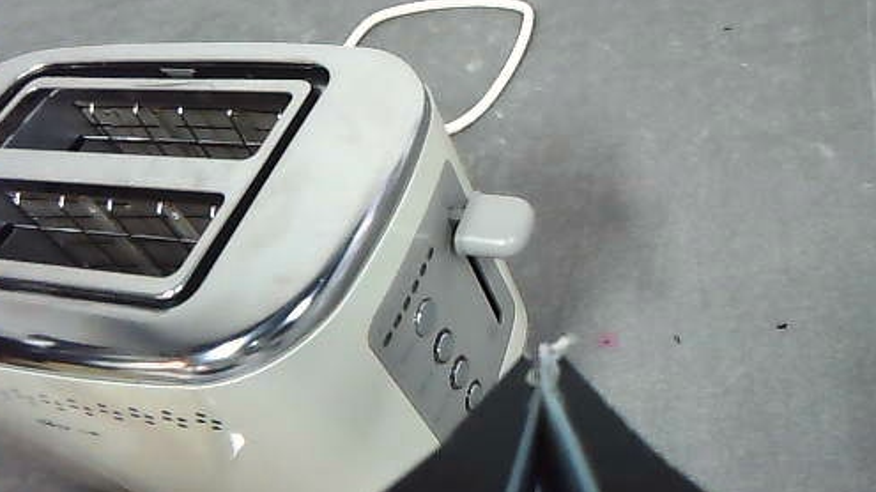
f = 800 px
Query: Is it false that the toaster sits right of the photo's centre?
Result: yes
Query: Would the horizontal pixel coordinate of the centre be larger than that of the toaster?
Result: yes
Query: A stop to keep the button at (425, 317) from being shoved away by the gripper should go on which side of the button at (425, 317), left or right, in the camera's view?
Result: left
